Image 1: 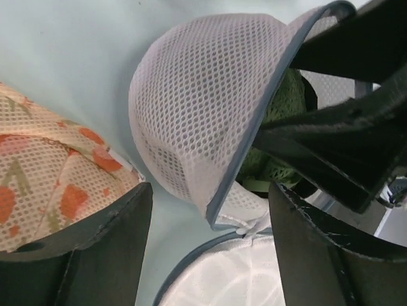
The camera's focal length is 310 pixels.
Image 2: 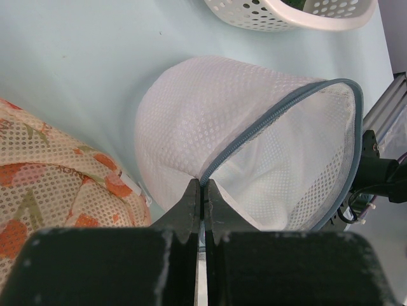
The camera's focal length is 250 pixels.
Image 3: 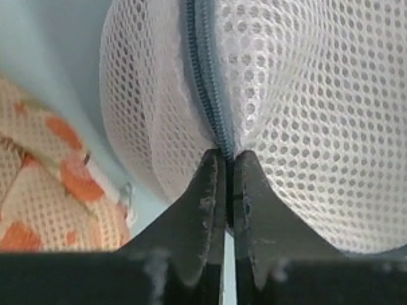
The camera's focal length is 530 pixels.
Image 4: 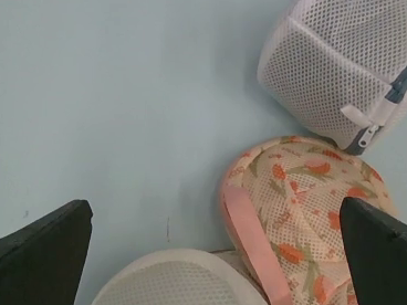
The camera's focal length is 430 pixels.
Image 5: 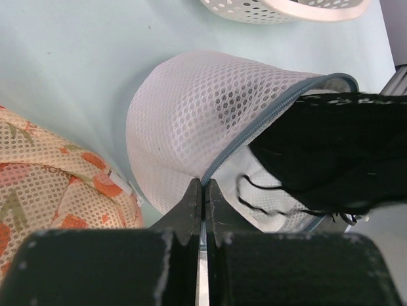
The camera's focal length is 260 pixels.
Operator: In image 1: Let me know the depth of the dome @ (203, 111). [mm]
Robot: 191
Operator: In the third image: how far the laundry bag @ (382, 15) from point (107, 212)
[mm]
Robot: 144
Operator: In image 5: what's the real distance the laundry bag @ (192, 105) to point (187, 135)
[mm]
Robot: 21
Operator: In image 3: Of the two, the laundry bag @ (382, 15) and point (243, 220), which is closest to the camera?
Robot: point (243, 220)
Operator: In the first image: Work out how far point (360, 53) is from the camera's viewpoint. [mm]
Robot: 209
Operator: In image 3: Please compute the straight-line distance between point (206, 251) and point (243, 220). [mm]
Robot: 16
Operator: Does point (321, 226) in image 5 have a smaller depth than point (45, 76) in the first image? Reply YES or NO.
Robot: NO
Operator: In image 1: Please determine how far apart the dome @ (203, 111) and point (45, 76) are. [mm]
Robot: 134
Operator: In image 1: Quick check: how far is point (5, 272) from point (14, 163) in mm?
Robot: 166
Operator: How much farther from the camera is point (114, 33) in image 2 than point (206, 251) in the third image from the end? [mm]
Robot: 132
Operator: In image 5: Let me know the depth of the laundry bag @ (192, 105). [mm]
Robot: 161
